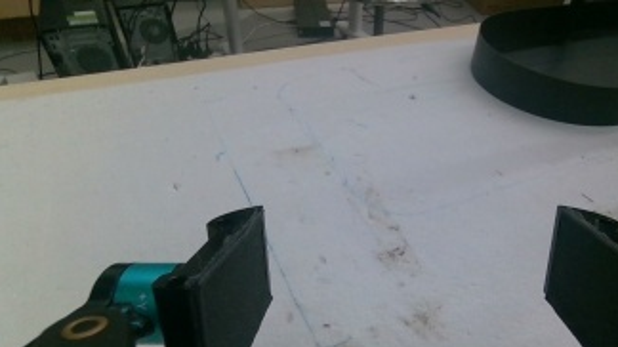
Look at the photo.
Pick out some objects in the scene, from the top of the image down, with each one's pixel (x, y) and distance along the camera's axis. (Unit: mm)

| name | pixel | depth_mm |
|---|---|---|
| black computer tower | [149, 35] | 1316 |
| black computer tower | [79, 37] | 1136 |

